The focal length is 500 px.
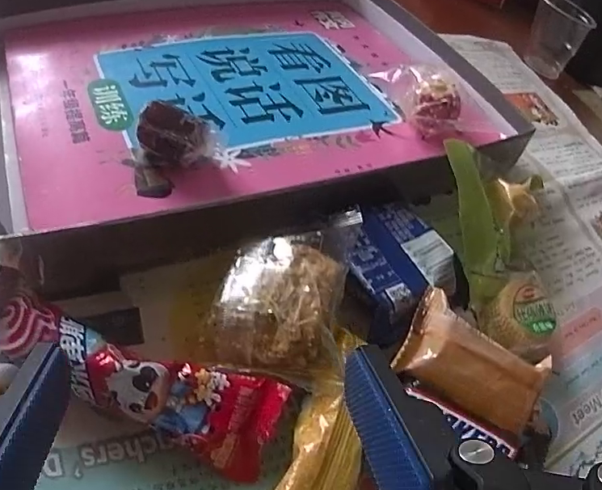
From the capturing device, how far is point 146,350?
183mm

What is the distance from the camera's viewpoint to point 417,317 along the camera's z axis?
19.7 centimetres

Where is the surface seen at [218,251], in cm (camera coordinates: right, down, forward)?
(-3.7, 0.3, 22.0)

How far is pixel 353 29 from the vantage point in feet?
1.237

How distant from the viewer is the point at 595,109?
43.3 cm

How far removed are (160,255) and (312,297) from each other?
0.067 m

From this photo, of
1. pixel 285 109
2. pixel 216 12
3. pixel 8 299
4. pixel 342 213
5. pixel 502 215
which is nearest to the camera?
pixel 8 299

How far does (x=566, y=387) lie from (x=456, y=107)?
170 mm

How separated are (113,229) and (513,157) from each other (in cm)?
24.0

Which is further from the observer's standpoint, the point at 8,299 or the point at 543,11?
the point at 543,11

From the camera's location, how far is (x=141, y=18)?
12.67 inches

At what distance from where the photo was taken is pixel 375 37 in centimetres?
37.5

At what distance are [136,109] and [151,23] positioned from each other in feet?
0.347

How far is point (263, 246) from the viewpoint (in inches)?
7.43

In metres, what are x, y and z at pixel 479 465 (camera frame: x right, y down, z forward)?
(0.032, 0.038, 0.077)

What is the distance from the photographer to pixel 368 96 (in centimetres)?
31.7

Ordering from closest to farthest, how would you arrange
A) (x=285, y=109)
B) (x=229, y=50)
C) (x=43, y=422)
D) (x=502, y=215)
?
1. (x=43, y=422)
2. (x=502, y=215)
3. (x=285, y=109)
4. (x=229, y=50)

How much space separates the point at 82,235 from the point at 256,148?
0.378 ft

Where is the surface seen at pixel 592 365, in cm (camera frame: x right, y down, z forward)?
(16.1, 6.5, 23.3)

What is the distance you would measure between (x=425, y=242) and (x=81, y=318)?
0.493ft

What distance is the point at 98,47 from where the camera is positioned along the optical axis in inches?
11.40

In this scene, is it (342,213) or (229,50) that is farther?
(229,50)

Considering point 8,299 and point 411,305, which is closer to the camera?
point 8,299
